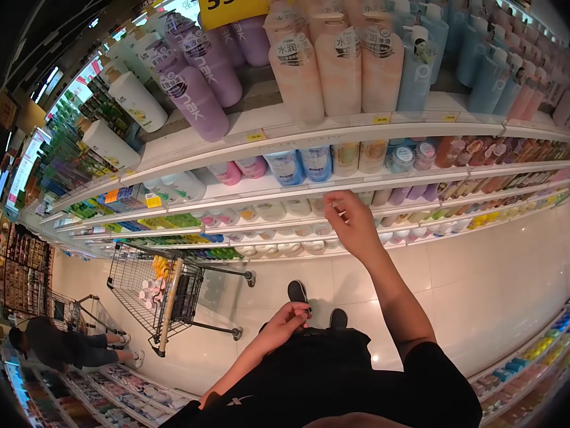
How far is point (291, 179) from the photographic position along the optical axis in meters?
0.70

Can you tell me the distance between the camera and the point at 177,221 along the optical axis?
3.474 ft

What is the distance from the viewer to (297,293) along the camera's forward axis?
1.64 meters

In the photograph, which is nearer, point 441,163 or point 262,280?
point 441,163

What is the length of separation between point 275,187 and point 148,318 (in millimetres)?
1091

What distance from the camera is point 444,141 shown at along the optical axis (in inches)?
22.40

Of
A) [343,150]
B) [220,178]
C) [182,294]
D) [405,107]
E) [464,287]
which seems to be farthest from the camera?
[464,287]

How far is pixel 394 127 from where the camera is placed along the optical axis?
0.40m

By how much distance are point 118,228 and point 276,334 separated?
4.608ft

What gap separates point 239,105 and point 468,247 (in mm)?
1823

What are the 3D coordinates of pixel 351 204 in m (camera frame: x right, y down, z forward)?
(0.130, -0.019, 0.413)

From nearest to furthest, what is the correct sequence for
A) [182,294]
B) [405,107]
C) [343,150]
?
1. [405,107]
2. [343,150]
3. [182,294]

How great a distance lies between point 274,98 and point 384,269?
485 mm

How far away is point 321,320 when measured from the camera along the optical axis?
158.1 cm

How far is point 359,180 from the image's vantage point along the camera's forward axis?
671 mm

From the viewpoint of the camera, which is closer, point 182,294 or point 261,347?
point 261,347

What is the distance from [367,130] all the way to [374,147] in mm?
174

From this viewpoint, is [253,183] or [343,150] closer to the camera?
[343,150]

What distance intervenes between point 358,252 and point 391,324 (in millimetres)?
210

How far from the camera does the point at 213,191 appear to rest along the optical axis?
796 millimetres

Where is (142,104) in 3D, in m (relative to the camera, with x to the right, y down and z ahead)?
(-0.398, -0.301, 0.458)

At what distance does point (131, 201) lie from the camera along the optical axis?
30.37 inches

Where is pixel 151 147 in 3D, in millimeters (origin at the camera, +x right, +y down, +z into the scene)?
(-429, -210, 582)
